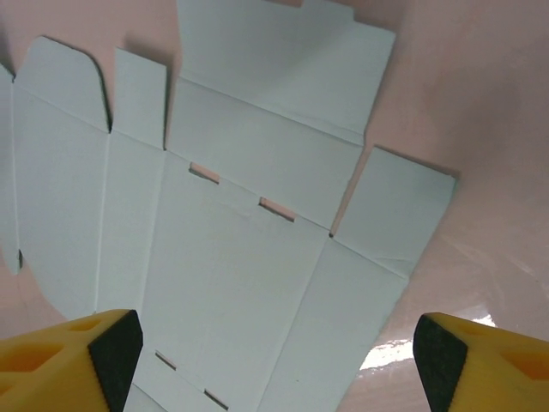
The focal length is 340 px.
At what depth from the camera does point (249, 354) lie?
0.195 m

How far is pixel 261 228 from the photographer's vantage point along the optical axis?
0.169 meters

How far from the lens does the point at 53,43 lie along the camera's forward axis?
0.671ft

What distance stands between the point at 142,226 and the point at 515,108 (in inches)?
7.67

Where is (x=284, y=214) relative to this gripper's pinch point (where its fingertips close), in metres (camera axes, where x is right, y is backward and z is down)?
(0.004, -0.066, -0.030)

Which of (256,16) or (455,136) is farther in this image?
(256,16)

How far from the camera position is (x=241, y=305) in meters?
0.188

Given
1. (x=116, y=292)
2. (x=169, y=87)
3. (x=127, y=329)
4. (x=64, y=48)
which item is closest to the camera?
(x=127, y=329)

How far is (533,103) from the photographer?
107 millimetres

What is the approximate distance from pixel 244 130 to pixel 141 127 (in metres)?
0.068

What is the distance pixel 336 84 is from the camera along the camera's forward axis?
0.133m

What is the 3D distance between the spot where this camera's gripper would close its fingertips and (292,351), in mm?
97

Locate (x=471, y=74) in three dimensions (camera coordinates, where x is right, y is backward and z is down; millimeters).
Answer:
(67, -112, -44)

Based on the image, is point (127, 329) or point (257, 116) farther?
point (257, 116)

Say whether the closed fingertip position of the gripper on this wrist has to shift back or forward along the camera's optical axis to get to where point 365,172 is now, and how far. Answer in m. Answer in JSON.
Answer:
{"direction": "forward", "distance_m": 0.043}

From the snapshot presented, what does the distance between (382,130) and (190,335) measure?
17.1cm

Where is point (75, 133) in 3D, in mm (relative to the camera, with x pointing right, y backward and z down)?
(-128, -217, -47)

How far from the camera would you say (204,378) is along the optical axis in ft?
0.724

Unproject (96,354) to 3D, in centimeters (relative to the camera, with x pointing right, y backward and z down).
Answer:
(-3.9, -7.3, 3.2)

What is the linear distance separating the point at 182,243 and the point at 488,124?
6.29 inches

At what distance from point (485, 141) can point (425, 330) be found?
70 millimetres

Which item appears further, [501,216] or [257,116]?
[257,116]

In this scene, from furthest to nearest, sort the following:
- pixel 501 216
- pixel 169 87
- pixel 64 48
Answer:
pixel 64 48
pixel 169 87
pixel 501 216

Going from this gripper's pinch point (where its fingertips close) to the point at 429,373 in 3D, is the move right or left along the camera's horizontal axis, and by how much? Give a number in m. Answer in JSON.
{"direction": "right", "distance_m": 0.039}

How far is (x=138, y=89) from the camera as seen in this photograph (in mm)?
182

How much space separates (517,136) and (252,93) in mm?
103

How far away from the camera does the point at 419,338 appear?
0.091 meters
